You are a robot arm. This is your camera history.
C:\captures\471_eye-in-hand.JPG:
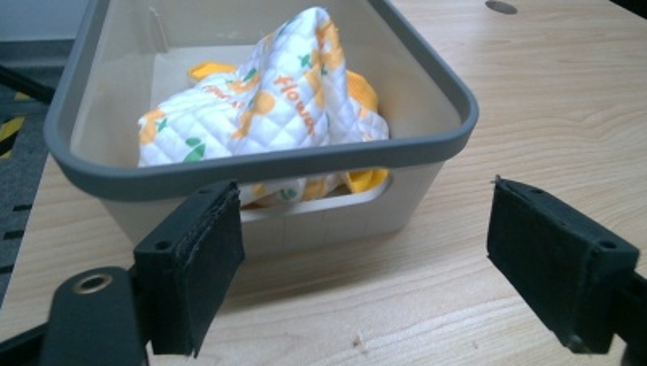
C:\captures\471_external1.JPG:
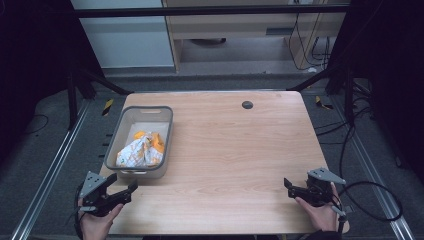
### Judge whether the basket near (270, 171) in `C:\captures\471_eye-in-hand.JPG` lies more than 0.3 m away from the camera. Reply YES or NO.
NO

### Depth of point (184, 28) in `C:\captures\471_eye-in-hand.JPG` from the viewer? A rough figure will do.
Around 0.33 m.

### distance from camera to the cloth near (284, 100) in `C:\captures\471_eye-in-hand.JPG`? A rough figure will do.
The cloth near (284, 100) in `C:\captures\471_eye-in-hand.JPG` sits about 0.16 m away.

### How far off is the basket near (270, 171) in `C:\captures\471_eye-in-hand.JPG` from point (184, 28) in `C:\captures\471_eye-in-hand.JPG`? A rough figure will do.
Straight line: 0.26 m.

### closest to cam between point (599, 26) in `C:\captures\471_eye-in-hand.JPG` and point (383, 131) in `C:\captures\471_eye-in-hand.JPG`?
Looks like point (383, 131) in `C:\captures\471_eye-in-hand.JPG`.

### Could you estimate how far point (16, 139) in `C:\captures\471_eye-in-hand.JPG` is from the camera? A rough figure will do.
The camera is 1.05 m from point (16, 139) in `C:\captures\471_eye-in-hand.JPG`.

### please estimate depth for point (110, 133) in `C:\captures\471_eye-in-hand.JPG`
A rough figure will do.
0.19 m.

